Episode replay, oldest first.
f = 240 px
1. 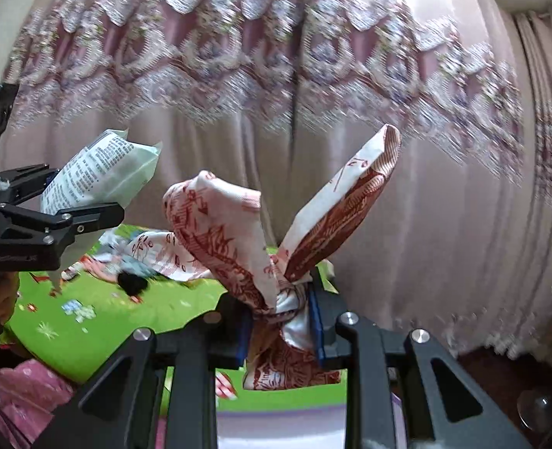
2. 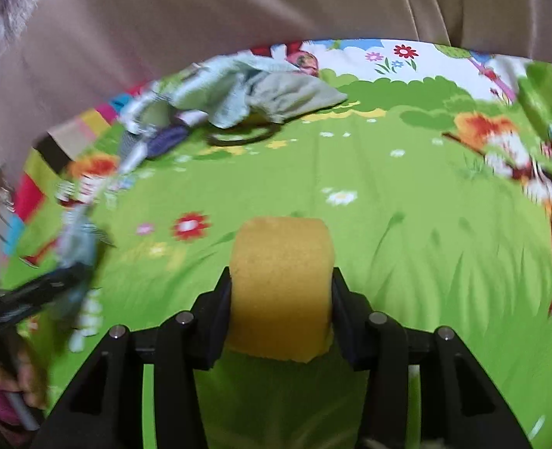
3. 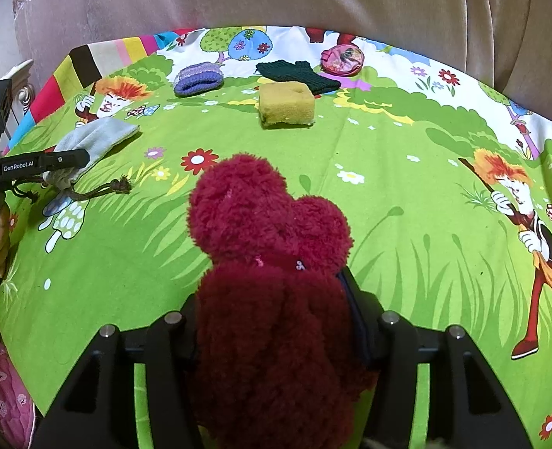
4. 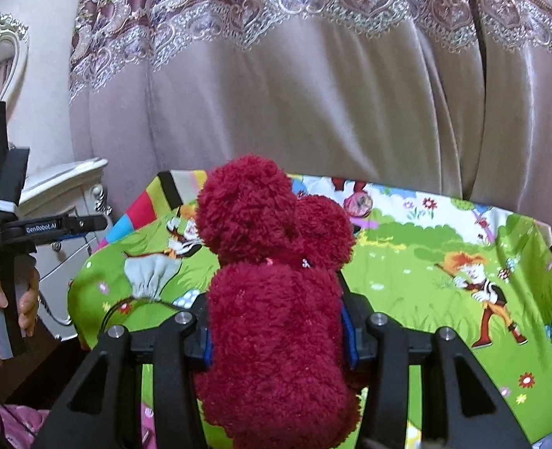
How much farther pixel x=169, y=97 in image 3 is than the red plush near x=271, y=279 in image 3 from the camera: 21.8 centimetres.
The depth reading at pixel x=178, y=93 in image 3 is 28.9 centimetres.
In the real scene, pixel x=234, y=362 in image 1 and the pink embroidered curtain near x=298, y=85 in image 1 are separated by 72.6 centimetres, point to point.
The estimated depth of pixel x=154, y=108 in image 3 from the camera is 28.1 centimetres.
